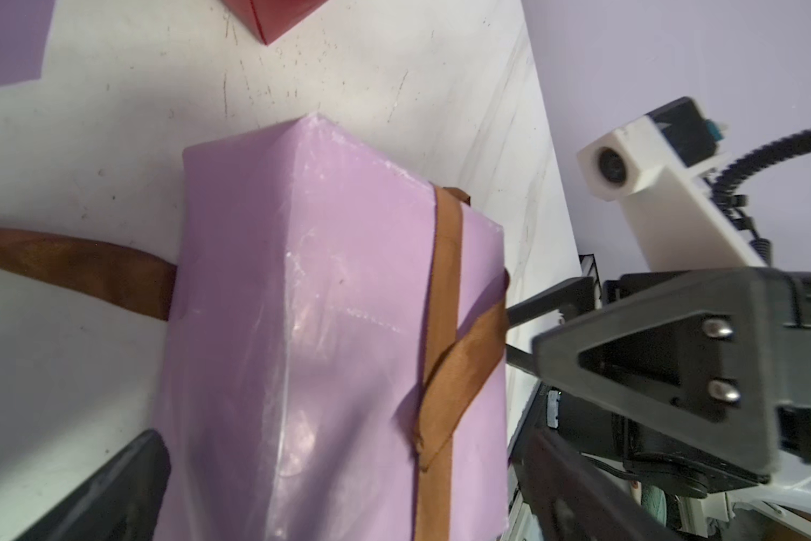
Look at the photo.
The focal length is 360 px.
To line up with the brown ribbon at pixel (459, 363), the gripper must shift right.
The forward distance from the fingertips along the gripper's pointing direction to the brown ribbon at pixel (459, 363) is 4.1 cm.
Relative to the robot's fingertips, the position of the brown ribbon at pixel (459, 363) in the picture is higher.
